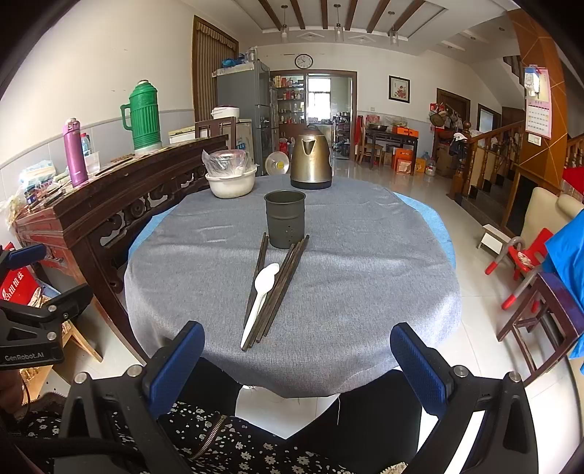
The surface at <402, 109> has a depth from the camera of 3544 millimetres.
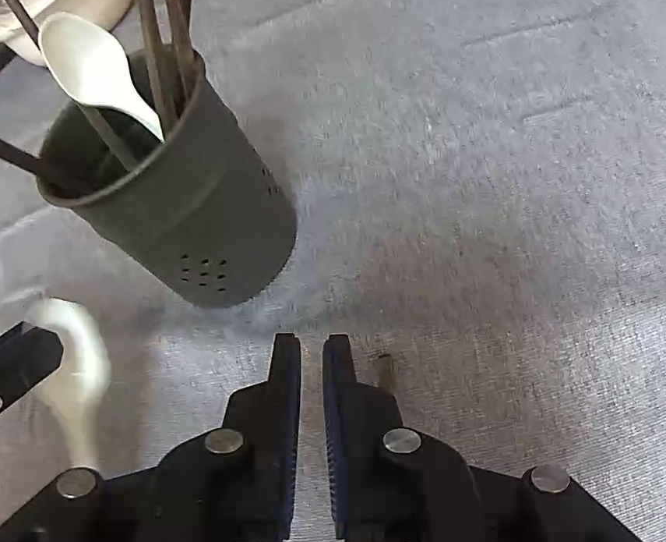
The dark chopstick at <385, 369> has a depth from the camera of 199 millimetres.
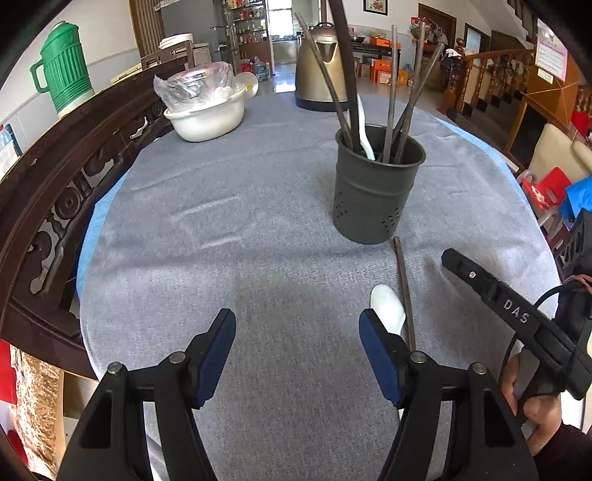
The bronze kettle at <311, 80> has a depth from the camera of 405 millimetres.
